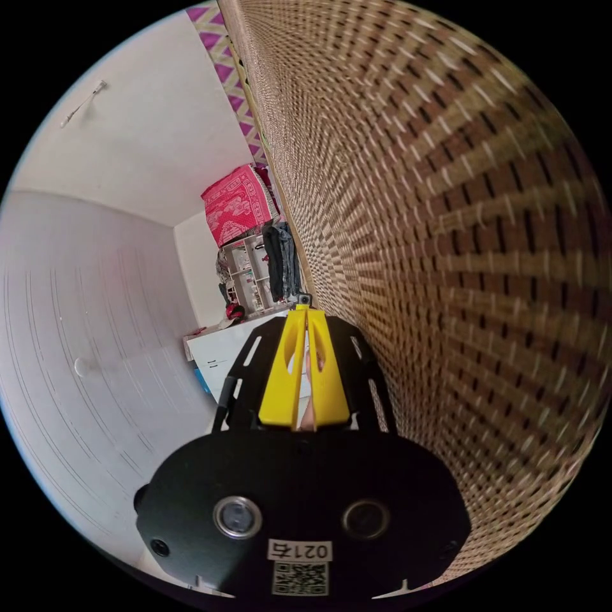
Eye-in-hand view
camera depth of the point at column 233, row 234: 2.25 m
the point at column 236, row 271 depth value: 2.64 m
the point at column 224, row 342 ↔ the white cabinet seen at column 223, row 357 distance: 0.24 m
